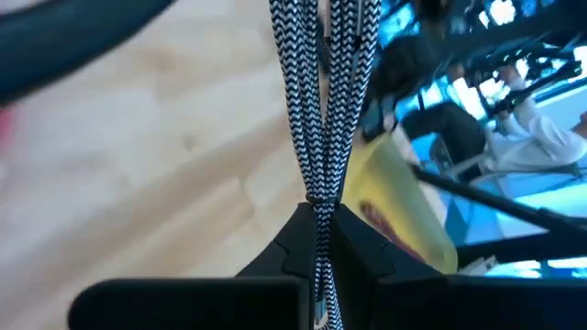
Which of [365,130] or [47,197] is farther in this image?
[365,130]

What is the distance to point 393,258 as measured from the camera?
6.5 cm

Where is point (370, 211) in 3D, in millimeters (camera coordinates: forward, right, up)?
(472, 119, -68)

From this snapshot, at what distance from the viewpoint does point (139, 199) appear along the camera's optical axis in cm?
25.5

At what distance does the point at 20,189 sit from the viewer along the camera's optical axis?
204mm

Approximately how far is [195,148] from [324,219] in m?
0.25

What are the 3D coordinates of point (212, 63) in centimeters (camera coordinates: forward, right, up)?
(36.5, -10.2, 12.9)

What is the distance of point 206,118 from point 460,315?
32.7cm

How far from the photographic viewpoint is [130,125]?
10.67 inches

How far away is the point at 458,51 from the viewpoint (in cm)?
46.4

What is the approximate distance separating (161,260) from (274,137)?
209 mm

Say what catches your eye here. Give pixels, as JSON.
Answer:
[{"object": "black-and-white braided cable", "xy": [316, 101]}]

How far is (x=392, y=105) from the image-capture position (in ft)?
1.73

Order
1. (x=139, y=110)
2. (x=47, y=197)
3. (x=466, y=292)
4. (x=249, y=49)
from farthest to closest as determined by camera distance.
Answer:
(x=249, y=49) → (x=139, y=110) → (x=47, y=197) → (x=466, y=292)

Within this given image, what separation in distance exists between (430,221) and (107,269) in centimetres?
48.8

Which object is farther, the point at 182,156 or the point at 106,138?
the point at 182,156

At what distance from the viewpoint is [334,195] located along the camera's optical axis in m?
0.09

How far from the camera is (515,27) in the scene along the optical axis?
1.578 feet
